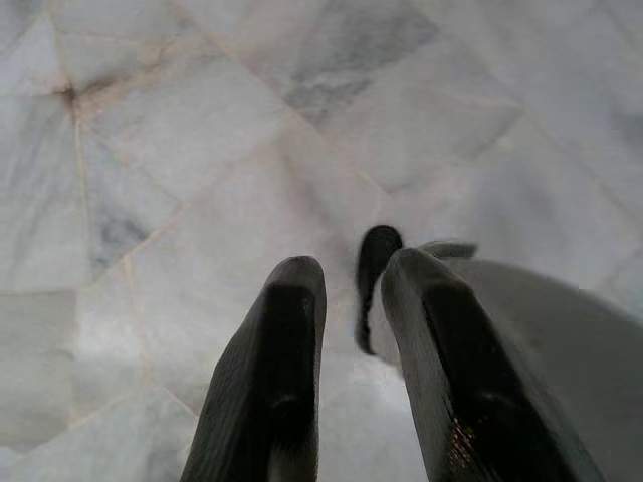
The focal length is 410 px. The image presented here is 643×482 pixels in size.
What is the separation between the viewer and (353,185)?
65.2cm

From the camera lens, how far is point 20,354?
0.67 metres

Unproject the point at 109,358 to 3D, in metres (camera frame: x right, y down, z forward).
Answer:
(-0.351, 0.190, 0.662)

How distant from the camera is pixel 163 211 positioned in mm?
665

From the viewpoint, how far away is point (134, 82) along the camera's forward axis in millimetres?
670

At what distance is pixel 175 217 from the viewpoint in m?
0.66

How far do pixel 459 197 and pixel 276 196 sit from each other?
0.29 m

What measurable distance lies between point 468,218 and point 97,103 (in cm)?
63.3

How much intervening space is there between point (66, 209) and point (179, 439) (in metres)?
0.42

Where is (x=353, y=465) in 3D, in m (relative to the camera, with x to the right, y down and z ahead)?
(0.045, 0.355, 0.648)

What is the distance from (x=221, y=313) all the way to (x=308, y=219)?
0.679 ft

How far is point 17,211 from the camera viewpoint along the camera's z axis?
67.5cm

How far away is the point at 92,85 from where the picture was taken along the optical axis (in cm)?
67.4

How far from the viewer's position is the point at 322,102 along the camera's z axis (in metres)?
0.66

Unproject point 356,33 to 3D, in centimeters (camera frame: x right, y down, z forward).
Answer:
(5.0, -33.5, 65.4)

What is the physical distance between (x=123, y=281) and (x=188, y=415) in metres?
0.24

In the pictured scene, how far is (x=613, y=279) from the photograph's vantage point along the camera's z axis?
633 mm

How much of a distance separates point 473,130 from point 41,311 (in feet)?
2.49
